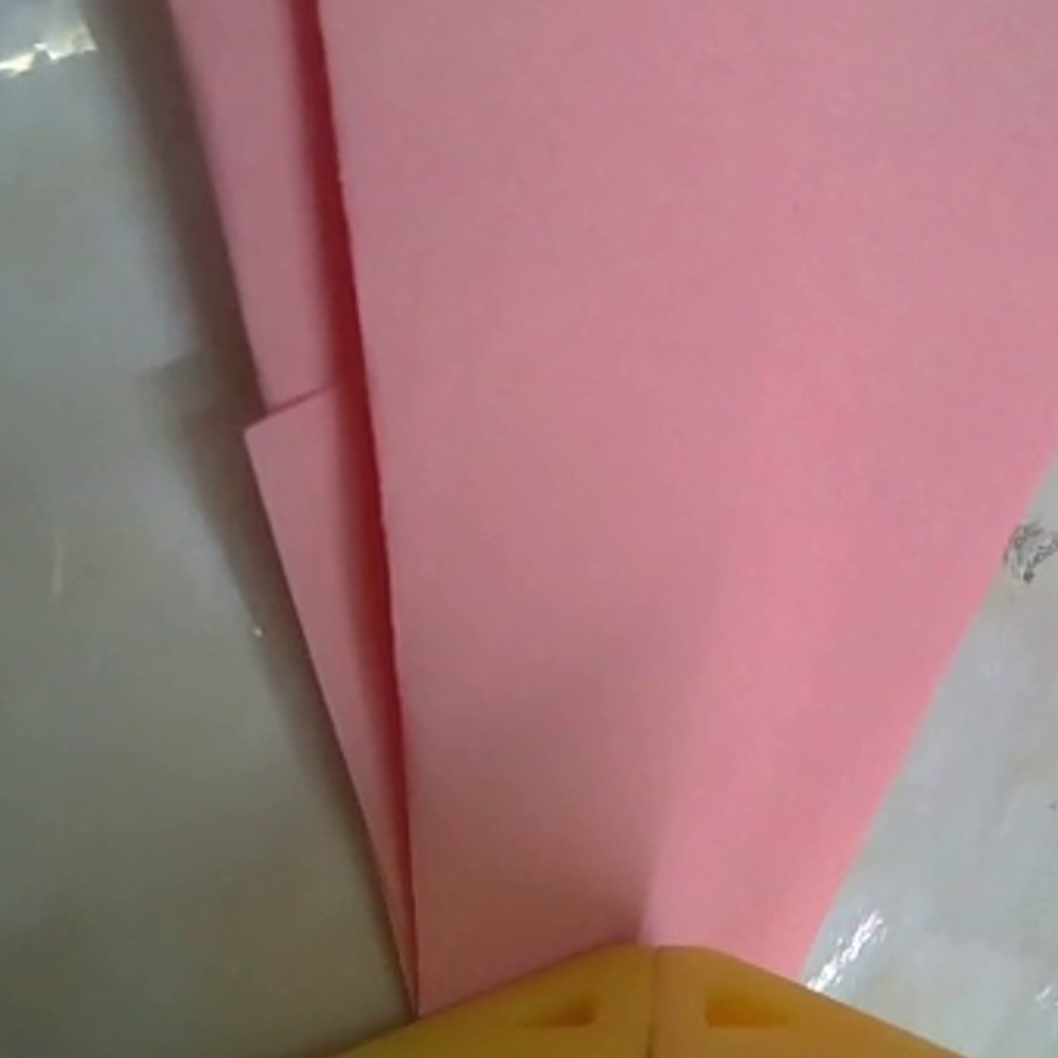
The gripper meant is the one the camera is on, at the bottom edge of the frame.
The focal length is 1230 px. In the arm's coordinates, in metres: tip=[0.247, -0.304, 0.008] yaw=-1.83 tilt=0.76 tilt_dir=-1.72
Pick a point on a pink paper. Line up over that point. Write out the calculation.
Pink paper: pixel (772, 129)
Going straight down, the gripper lands at: (646, 1009)
Error right in the picture ≈ 0.010 m
Error up in the picture ≈ 0.064 m
Picture right, in the arm's axes = (cos(yaw), sin(yaw)) = (cos(-1.83), sin(-1.83)) = (-0.256, -0.967)
Picture up, in the arm's axes = (-sin(yaw), cos(yaw)) = (0.967, -0.256)
Move = error right × picture right + error up × picture up = 0.010 × (-0.256, -0.967) + 0.064 × (0.967, -0.256) = (0.059, -0.026) m
Target = tip + move = (0.247, -0.304) + (0.059, -0.026) = (0.306, -0.330) m
Length of the move = √(0.059² + (-0.026)²) = 0.064 m
Lined up before moving (within 0.02 m)? 0.064 ≥ 0.02, so no
